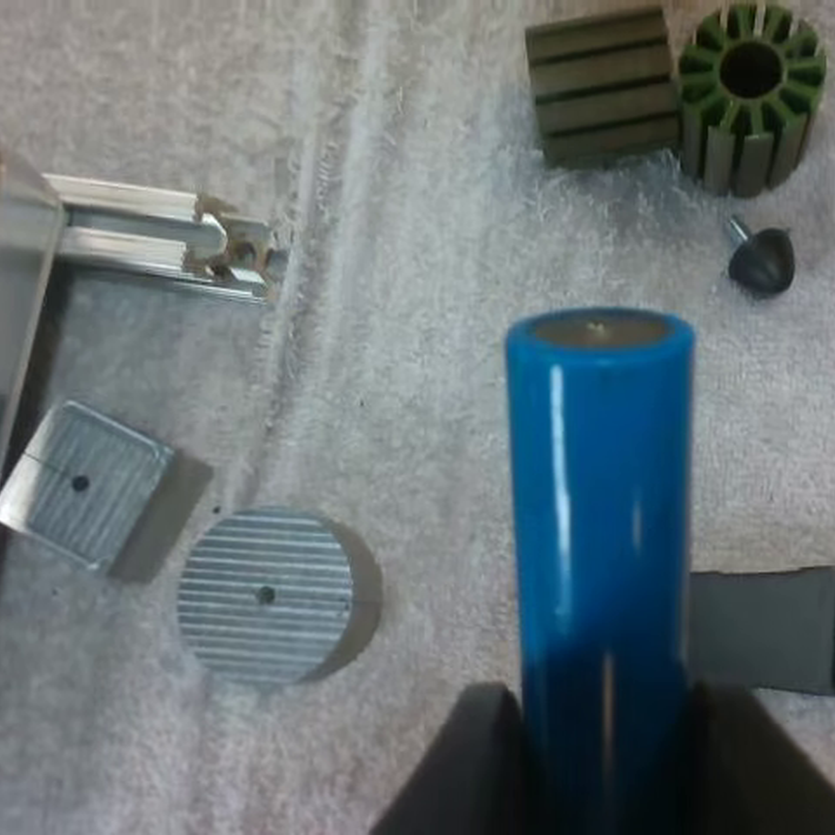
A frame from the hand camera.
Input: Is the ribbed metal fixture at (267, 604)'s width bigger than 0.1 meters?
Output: No
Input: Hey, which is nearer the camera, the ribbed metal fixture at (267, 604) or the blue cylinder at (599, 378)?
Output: The blue cylinder
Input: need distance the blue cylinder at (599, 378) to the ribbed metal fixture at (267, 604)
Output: 0.231 meters
